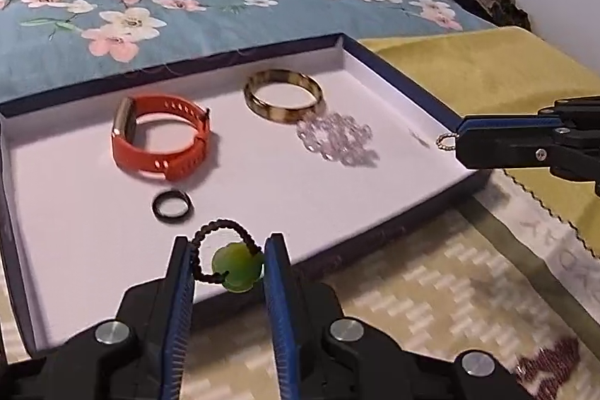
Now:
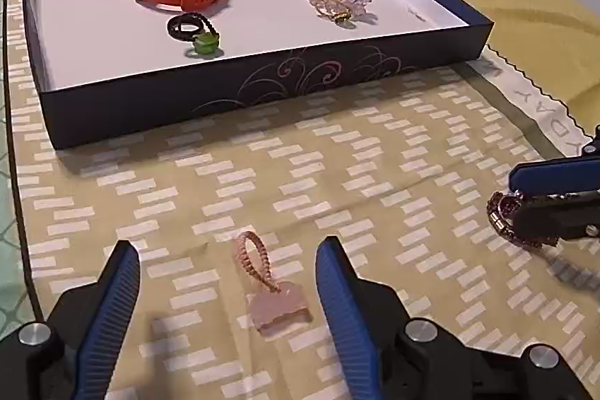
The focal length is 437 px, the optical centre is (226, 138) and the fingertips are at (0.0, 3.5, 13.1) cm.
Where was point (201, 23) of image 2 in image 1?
[189, 201]
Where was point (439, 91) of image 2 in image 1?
[444, 249]
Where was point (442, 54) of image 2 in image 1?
[447, 203]
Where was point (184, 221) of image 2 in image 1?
out of view
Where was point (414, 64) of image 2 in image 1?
[418, 223]
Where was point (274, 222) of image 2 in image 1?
out of view
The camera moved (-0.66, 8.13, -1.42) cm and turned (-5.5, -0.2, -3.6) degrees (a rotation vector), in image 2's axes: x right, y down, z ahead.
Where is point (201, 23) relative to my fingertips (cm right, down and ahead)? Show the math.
Match in image 1: (189, 201)
Lens distortion: small
With the camera's turn undone = (189, 201) rotated by (5.5, 0.2, 3.6) degrees = (188, 156)
Shift in y = 156 - 23 = 133 px
Pixels from centre = 156 - 138 = 18 px
Depth = (focal length * move down - pixels from centre * move ahead) / shift = (437 * 8.13 - 18 * (-1.42)) / 133 = (3552.81 - (-25.56)) / 133 = 3578.37 / 133 = 26.9 cm
Right of the camera = (x - centre x) * depth / focal length = (201 - 226) * 26.9 / 437 = -1.5 cm
Down from the camera = (y - centre y) * depth / focal length = (23 - 138) * 26.9 / 437 = -7.1 cm
Offset = (right, down, depth) - fingertips = (-1.5, -7.1, 26.9) - (0.0, 3.5, 13.1) = (-1.5, -10.6, 13.8) cm
Would closing now pinch that exact spot? no
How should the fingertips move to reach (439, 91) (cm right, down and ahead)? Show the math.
Match in image 1: (444, 249)
Lens distortion: too large to triangulate
Depth ≈ 25.1 cm
Right of the camera ≈ 13.4 cm
Down from the camera ≈ -3.0 cm
Offset = (right, down, depth) - fingertips = (13.4, -3.0, 25.1) - (0.0, 3.5, 13.1) = (13.4, -6.5, 12.0) cm
Would closing now pinch that exact spot? no
